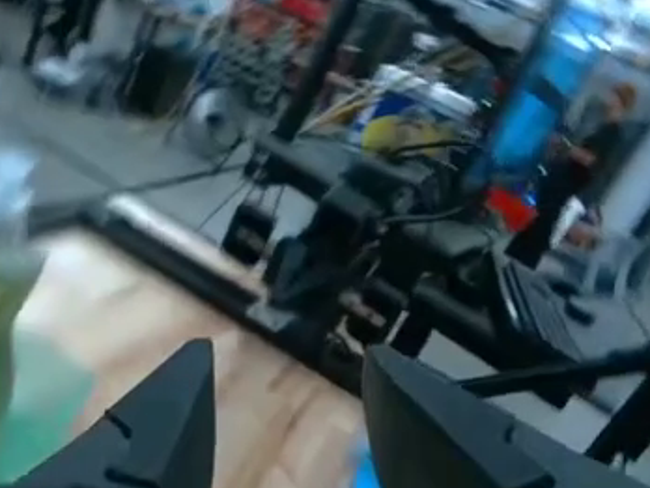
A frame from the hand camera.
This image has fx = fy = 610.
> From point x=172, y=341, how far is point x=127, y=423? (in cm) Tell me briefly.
62.2 cm or so.
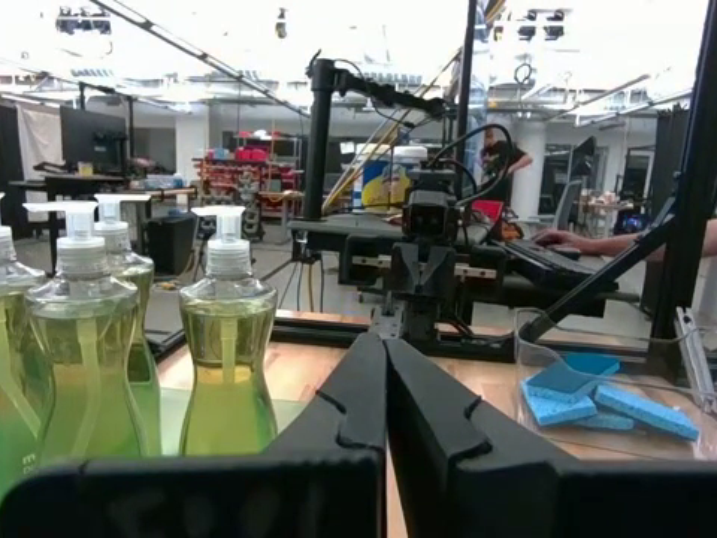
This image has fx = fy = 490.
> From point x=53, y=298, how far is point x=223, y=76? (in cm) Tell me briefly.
502.8 cm or so.
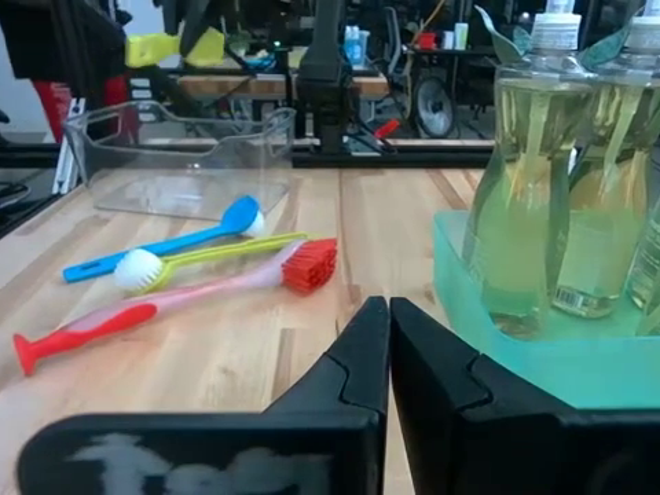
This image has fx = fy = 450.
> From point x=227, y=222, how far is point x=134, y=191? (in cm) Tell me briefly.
15.2 cm or so.
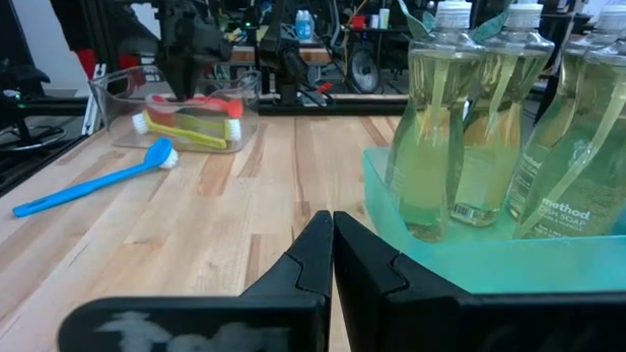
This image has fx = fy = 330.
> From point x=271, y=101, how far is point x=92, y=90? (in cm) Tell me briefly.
34.3 cm or so.
